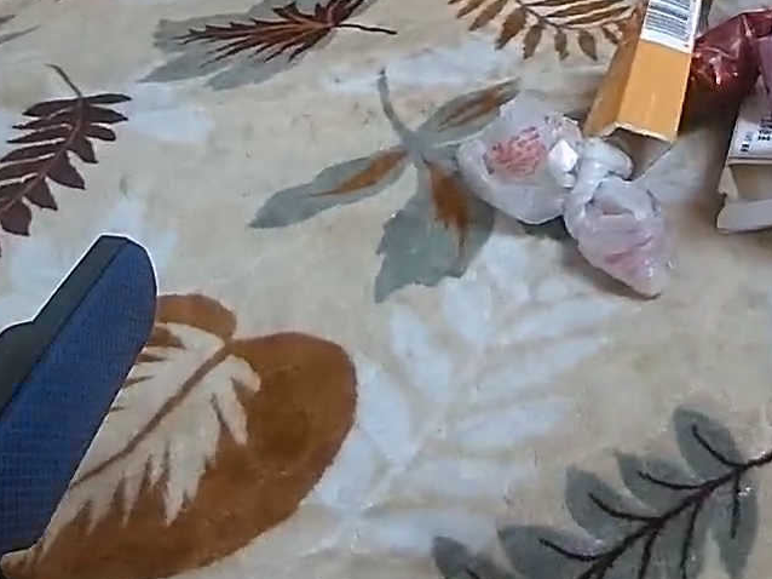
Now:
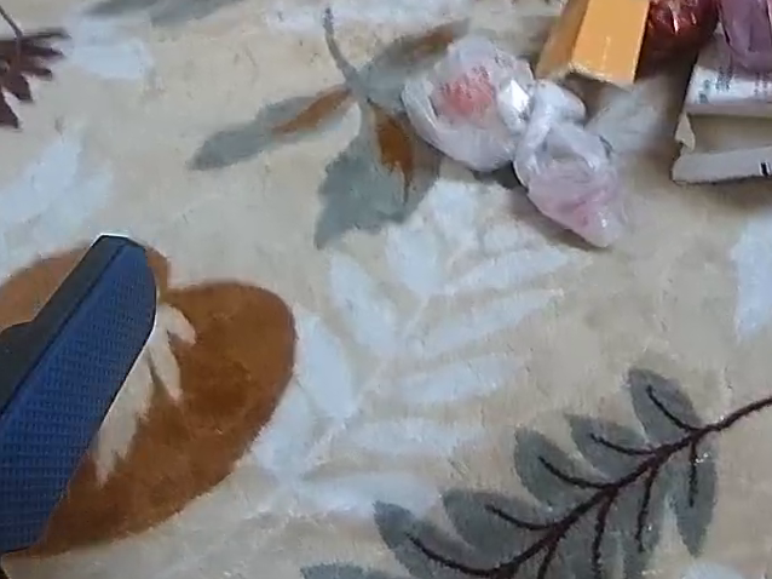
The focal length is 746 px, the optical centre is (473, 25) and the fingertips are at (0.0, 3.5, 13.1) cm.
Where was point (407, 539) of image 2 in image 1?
[463, 571]
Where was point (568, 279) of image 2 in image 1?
[617, 326]
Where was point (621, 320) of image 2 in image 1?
[668, 364]
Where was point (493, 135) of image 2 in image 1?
[543, 190]
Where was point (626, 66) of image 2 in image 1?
[669, 121]
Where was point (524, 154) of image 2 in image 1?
[574, 208]
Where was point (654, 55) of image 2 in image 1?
[696, 109]
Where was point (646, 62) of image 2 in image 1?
[689, 117]
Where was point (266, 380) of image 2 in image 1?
[329, 425]
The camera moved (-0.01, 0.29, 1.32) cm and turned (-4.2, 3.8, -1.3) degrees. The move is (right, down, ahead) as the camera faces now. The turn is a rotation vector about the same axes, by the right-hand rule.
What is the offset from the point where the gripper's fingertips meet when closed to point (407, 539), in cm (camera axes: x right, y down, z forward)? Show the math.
In image 1: (463, 571)
Lens distortion: too large to triangulate
Estimated depth ≈ 14.9 cm
Right of the camera ≈ -1.6 cm
Down from the camera ≈ 12.5 cm
Offset = (right, down, depth) − fingertips = (-1.6, 12.5, 14.9) − (0.0, 3.5, 13.1) = (-1.6, 9.0, 1.8) cm
If I closed now, would that point be between the fingertips? no
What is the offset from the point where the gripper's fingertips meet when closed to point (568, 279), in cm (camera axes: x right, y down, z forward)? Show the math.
In image 1: (617, 326)
Lens distortion: too large to triangulate
Estimated depth ≈ 23.3 cm
Right of the camera ≈ 3.1 cm
Down from the camera ≈ 8.3 cm
Offset = (right, down, depth) − fingertips = (3.1, 8.3, 23.3) − (0.0, 3.5, 13.1) = (3.1, 4.8, 10.2) cm
If I closed now, would that point be between the fingertips? no
